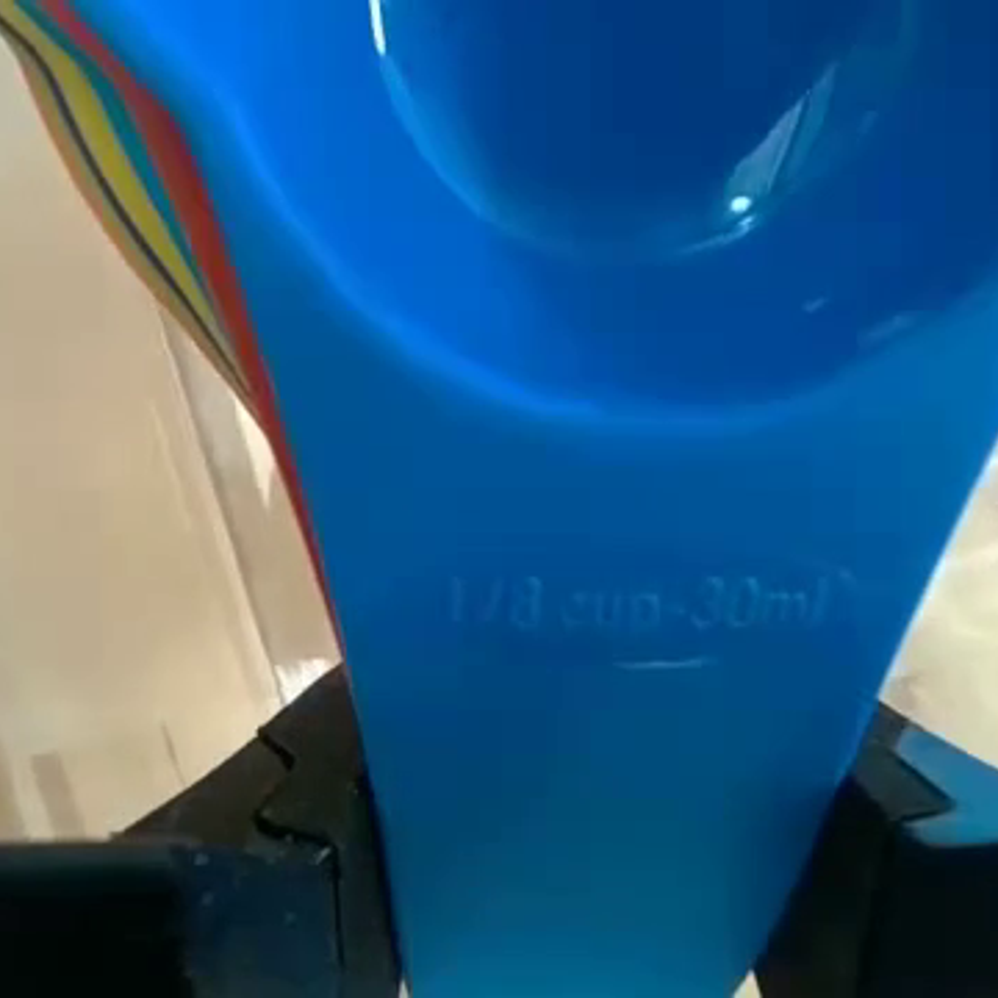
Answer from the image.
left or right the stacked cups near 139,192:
left
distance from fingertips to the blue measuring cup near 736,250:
2.5 in
